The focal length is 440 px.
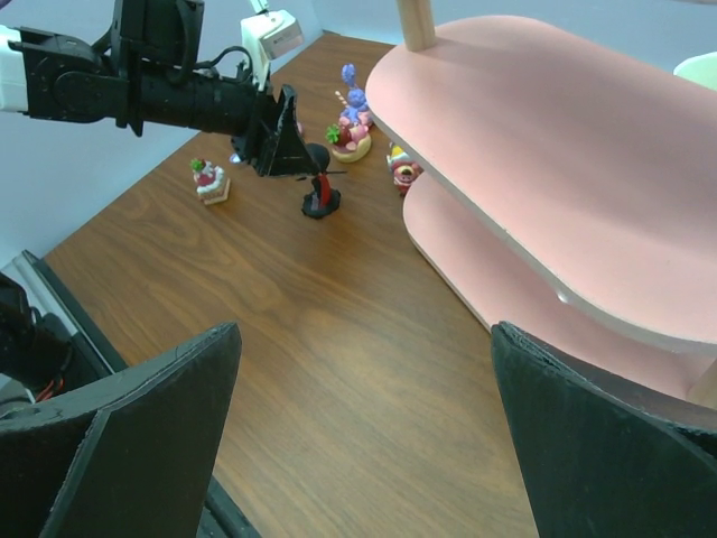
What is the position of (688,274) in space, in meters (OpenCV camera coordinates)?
(0.165, -0.001, 0.223)

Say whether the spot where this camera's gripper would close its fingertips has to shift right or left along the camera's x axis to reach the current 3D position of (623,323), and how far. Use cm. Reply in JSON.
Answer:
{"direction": "right", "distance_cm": 13.1}

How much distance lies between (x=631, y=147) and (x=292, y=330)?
0.372 metres

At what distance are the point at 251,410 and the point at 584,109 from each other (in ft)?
1.344

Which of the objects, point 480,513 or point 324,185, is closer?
point 480,513

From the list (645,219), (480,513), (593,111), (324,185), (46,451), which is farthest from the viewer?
(324,185)

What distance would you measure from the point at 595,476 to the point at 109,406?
0.089 m

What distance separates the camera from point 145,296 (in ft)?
1.994

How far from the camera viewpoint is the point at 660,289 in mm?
223

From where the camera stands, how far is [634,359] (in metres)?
0.364

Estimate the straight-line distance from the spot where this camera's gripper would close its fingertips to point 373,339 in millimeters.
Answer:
329

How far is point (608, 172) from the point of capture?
0.274m

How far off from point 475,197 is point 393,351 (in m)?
0.217

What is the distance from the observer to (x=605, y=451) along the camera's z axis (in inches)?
3.05

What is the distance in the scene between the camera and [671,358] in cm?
35.7

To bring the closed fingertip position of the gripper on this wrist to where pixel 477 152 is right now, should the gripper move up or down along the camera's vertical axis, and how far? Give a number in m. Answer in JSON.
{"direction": "up", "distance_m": 0.106}

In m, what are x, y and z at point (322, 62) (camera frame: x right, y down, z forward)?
(-0.090, -0.423, 0.868)

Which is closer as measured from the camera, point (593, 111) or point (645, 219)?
point (645, 219)

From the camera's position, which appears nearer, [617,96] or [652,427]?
[652,427]

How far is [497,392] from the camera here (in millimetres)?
407

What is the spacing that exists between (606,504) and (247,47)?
496 mm

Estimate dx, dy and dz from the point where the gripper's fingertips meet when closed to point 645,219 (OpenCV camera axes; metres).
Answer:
(0.160, -0.050, 0.099)

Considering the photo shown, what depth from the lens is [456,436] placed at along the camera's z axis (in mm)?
394

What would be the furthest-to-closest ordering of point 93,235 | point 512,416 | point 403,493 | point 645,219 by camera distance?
1. point 93,235
2. point 403,493
3. point 645,219
4. point 512,416

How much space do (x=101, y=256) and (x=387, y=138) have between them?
0.483 meters

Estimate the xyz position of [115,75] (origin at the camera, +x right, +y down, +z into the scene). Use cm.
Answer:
(-22.1, -17.6, 38.3)

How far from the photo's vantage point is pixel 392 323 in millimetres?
480
